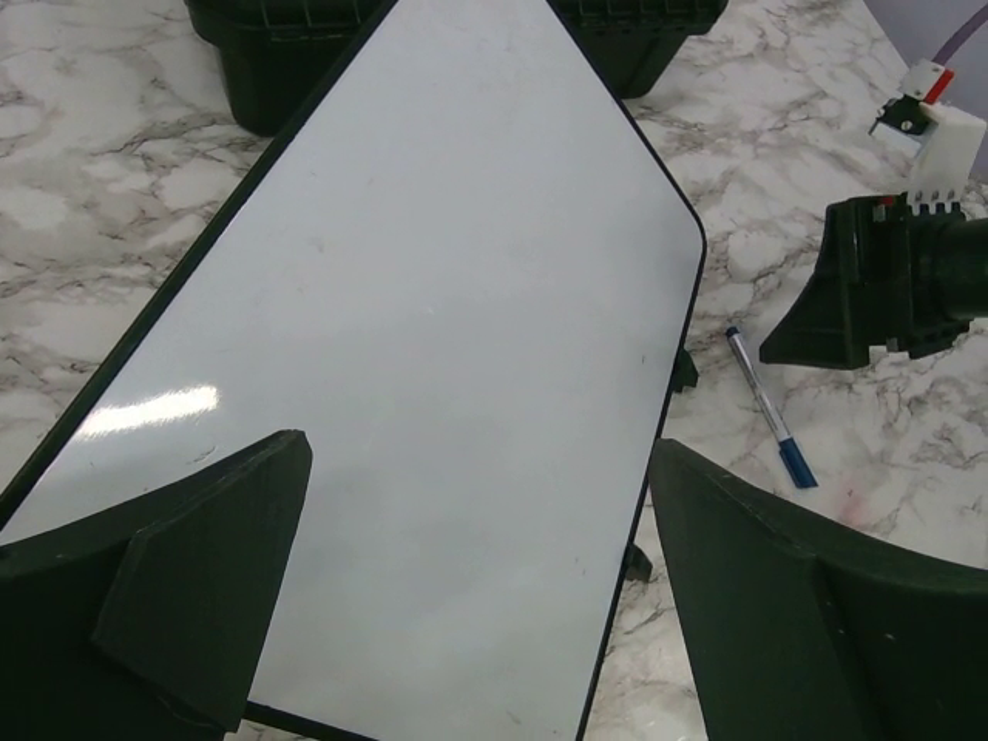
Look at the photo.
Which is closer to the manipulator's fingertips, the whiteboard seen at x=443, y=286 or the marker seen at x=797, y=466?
Pretty sure it's the whiteboard.
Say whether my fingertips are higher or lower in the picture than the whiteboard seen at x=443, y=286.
In the picture, the fingertips appear lower than the whiteboard seen at x=443, y=286.
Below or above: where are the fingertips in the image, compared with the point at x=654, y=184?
The fingertips appear below the point at x=654, y=184 in the image.
